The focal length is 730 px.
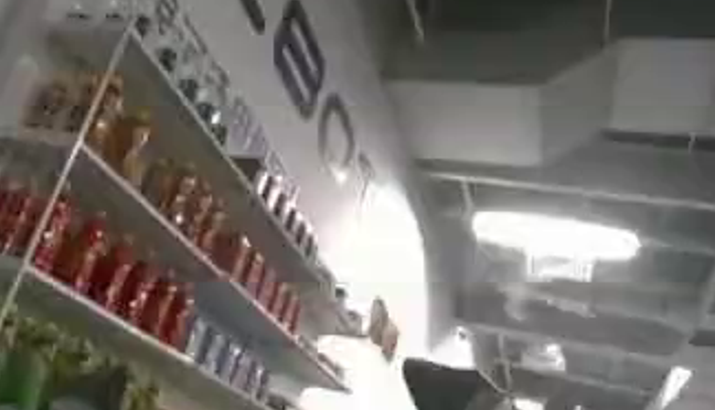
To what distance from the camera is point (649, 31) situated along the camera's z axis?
494.8cm

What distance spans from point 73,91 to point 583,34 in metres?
4.02

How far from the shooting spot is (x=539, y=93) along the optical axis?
496.7 cm

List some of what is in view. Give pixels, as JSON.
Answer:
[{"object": "fluorescent ceiling light", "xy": [550, 234]}]

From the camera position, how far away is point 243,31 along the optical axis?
3.15 meters

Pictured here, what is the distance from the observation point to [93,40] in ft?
5.93

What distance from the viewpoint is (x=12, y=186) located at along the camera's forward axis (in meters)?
1.73

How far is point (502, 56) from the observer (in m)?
5.11

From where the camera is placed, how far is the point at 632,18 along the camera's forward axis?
501.6 cm

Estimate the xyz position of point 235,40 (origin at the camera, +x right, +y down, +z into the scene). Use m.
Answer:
(-0.524, -0.696, 3.063)

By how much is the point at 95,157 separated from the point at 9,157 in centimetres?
25.1

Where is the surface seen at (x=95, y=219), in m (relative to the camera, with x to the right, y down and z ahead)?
(-0.717, 0.039, 1.924)

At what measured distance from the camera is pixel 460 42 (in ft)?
17.16
